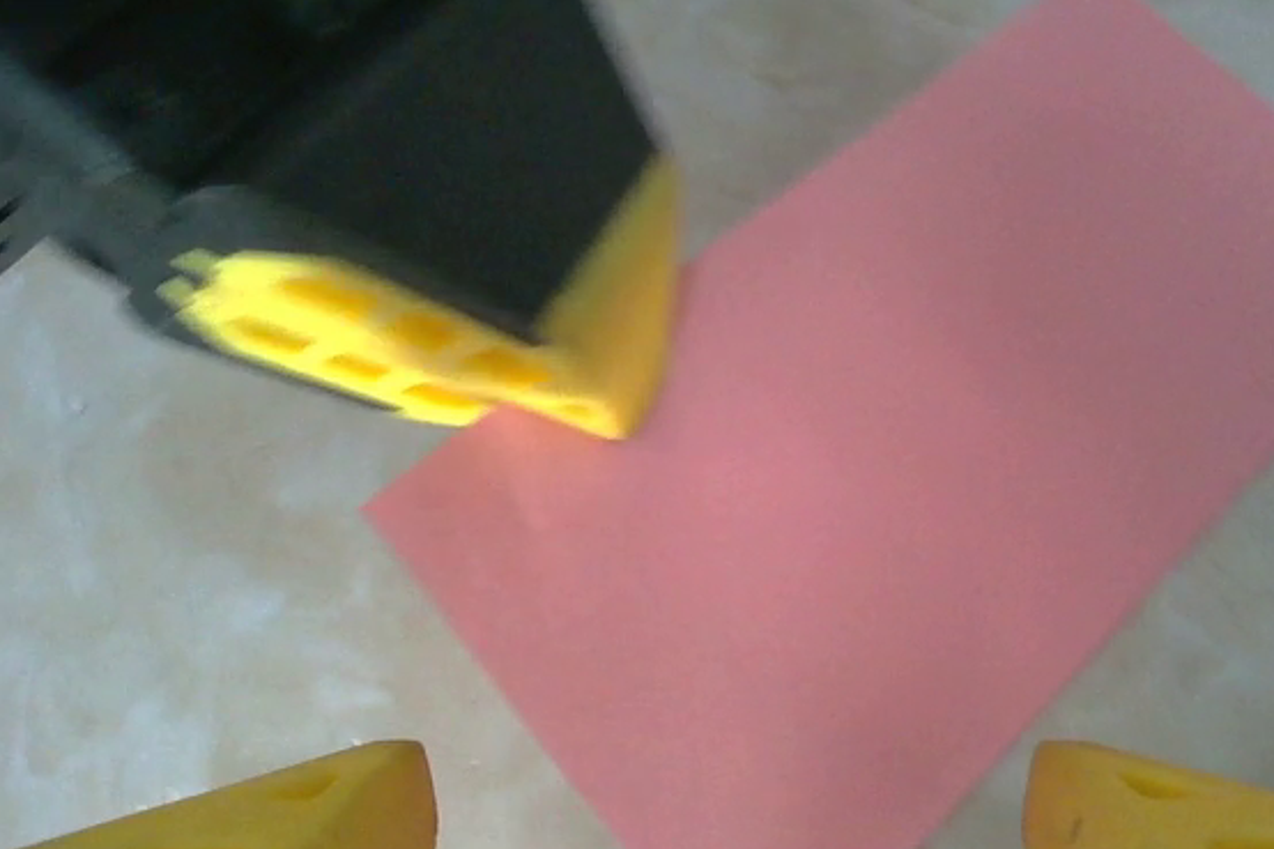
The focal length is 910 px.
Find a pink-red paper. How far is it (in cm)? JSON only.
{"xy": [989, 366], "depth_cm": 18.5}
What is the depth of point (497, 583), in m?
0.174
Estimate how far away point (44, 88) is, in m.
0.078
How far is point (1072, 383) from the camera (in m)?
0.182
